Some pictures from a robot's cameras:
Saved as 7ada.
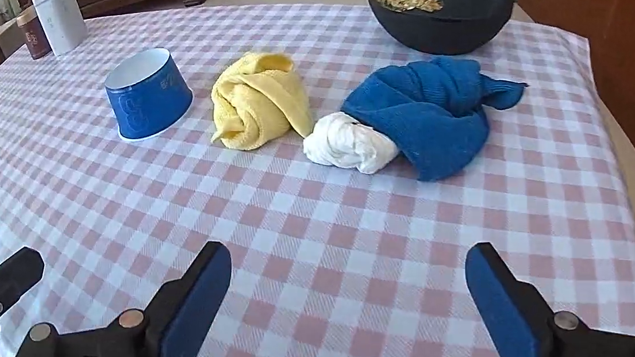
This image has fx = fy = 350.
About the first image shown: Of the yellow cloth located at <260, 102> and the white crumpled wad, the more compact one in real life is the white crumpled wad.
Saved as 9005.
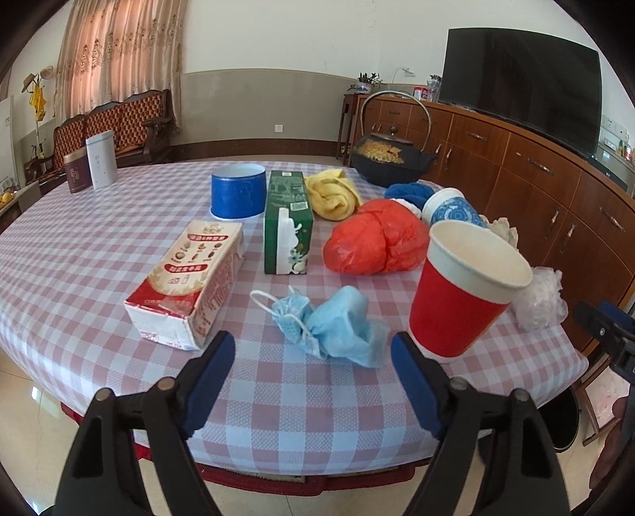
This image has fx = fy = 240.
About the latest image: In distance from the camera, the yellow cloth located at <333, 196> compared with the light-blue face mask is farther.
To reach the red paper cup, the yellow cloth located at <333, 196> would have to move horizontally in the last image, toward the right.
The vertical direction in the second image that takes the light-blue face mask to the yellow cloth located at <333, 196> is up.
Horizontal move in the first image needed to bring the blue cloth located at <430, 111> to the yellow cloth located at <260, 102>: left.
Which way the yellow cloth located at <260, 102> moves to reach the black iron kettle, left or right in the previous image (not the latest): right.
